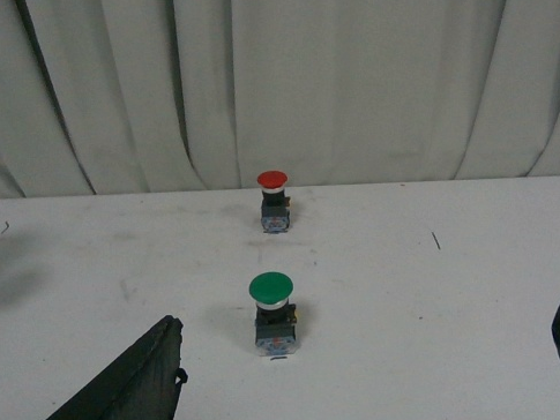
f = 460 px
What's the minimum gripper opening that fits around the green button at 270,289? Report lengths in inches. 1.4 inches
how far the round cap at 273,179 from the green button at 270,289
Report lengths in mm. 217 millimetres
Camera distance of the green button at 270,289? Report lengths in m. 0.393 metres
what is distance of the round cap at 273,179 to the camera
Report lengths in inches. 22.9 inches
